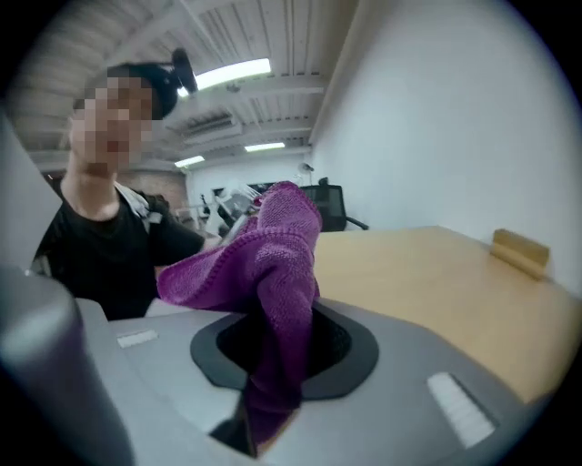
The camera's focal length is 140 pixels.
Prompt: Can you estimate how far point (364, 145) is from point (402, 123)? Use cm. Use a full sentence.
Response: The actual distance between point (402, 123) and point (364, 145) is close to 54 cm.

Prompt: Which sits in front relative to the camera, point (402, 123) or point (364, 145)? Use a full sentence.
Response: Between point (402, 123) and point (364, 145), the one that comes first in depth is point (402, 123).

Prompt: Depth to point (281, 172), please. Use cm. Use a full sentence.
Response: As far as I can tell, point (281, 172) is 387 cm from the camera.

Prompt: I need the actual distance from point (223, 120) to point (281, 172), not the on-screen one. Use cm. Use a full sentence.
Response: The real-world distance between point (223, 120) and point (281, 172) is approximately 203 cm.

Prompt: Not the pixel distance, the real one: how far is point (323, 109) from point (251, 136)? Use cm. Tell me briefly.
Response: The straight-line distance between point (323, 109) and point (251, 136) is 201 cm.

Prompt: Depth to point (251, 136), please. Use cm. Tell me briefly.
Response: The camera sees point (251, 136) at a depth of 319 cm.

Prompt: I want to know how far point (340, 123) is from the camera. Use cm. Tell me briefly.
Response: The distance from the camera to point (340, 123) is 155 cm.

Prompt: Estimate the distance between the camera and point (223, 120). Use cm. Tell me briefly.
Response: Measured from the camera, point (223, 120) is 240 cm away.

